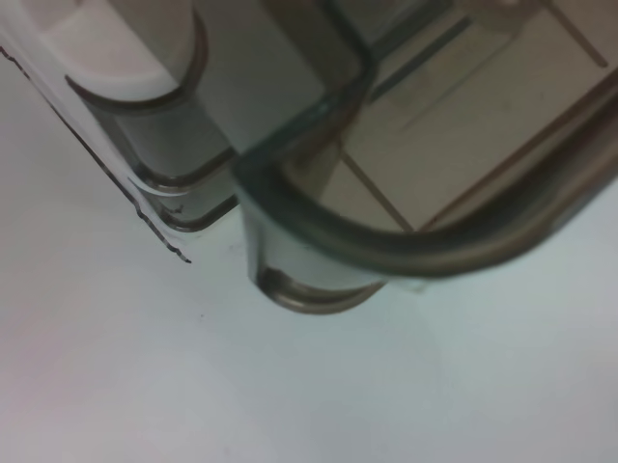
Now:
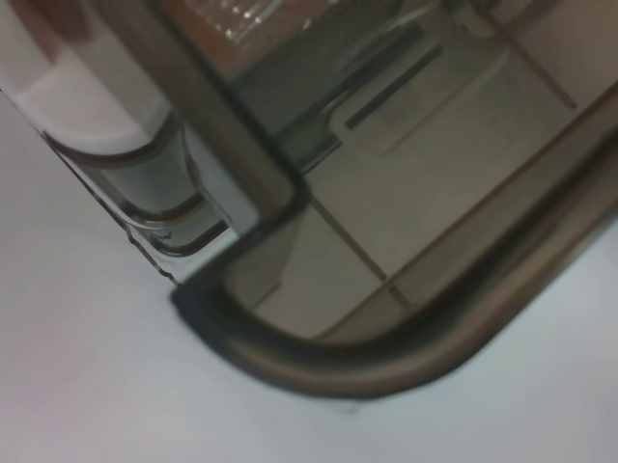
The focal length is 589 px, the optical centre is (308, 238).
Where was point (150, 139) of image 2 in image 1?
[176, 85]
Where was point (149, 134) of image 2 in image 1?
[175, 79]
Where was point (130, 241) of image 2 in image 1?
[138, 215]
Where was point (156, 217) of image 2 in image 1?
[170, 182]
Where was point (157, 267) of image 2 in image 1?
[165, 242]
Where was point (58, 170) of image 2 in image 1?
[68, 141]
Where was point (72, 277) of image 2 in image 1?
[79, 249]
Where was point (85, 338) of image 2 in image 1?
[90, 311]
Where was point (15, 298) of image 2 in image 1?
[20, 269]
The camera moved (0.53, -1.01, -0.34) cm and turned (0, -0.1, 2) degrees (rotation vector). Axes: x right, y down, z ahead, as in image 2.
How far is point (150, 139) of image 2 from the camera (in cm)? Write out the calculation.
Same point in image 1: (176, 85)
Lens distortion: small
With the camera's turn undone = (176, 85) rotated by (0, 0.1, -2) degrees = (172, 90)
Disparity in y = 90 - 139 = -49 px
Pixels from centre = 90 - 238 = -148 px
Depth = (focal length * move down - pixels from centre * move ahead) / disparity = (589 * (-1.01) - (-148) * (-0.34)) / (-49) = (-594.89 - 50.32) / (-49) = -645.21 / (-49) = 13.2 cm
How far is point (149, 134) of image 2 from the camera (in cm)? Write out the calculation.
Same point in image 1: (175, 79)
Lens distortion: small
With the camera's turn undone = (175, 79) rotated by (0, 0.1, -2) degrees = (171, 84)
Disparity in y = 84 - 134 = -50 px
Pixels from centre = 84 - 238 = -154 px
Depth = (focal length * move down - pixels from centre * move ahead) / disparity = (589 * (-1.01) - (-154) * (-0.34)) / (-50) = (-594.89 - 52.36) / (-50) = -647.25 / (-50) = 12.9 cm
